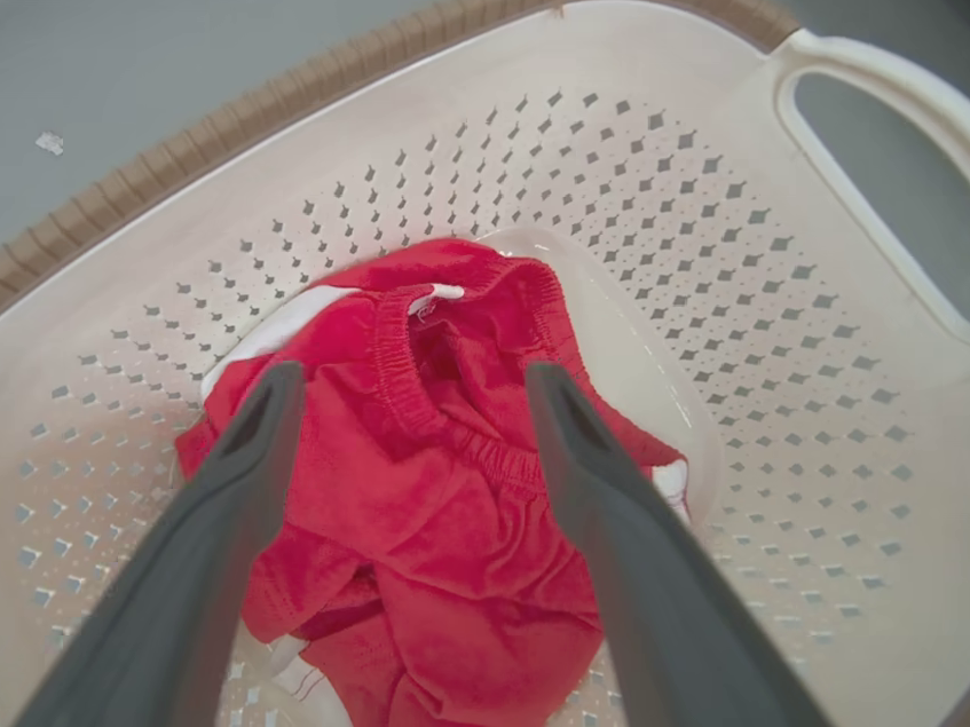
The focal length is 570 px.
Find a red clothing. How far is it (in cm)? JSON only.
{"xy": [431, 498], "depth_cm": 21.3}
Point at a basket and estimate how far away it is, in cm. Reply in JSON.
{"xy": [268, 108], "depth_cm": 14.0}
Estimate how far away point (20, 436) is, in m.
0.16
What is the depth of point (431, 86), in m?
0.17
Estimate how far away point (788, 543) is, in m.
0.21
